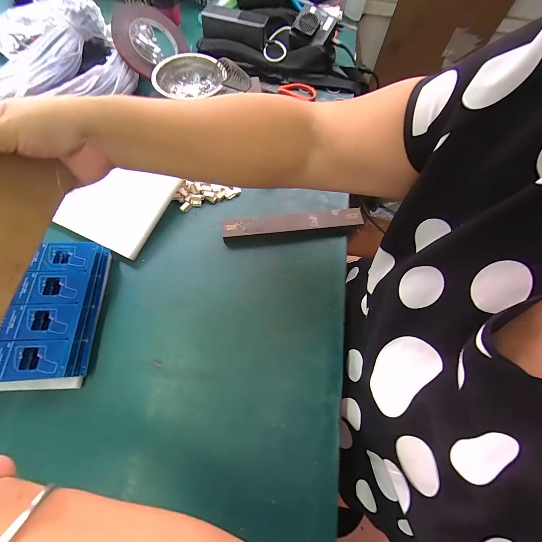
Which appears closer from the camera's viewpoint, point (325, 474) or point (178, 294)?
point (325, 474)

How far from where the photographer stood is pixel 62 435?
10.49 inches

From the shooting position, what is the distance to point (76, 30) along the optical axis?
45.6cm

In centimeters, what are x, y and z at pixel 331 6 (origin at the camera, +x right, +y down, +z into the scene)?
(11.9, -52.1, 50.2)

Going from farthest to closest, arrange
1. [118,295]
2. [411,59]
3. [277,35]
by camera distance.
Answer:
1. [411,59]
2. [277,35]
3. [118,295]

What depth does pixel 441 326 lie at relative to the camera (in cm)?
21.8

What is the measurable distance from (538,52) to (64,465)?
1.566ft

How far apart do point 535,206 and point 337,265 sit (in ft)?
0.744

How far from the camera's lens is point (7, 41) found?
0.450 meters

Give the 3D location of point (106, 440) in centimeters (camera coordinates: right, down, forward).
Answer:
(-17.5, 18.1, 27.2)

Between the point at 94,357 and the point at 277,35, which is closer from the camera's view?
the point at 94,357

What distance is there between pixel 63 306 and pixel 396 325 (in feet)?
1.192

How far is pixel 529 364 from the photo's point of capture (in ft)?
0.546

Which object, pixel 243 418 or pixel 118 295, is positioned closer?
pixel 243 418

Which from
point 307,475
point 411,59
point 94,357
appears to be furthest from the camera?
point 411,59

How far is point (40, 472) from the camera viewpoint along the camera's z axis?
24.6 cm

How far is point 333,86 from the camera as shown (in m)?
0.485

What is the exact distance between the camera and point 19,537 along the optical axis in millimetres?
141

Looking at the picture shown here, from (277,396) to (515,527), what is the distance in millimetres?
204

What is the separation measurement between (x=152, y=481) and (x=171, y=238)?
0.291 meters

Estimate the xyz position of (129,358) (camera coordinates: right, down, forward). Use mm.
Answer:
(-172, 106, 309)

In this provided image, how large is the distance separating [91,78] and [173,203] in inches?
9.81

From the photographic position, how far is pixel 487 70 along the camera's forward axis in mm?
153
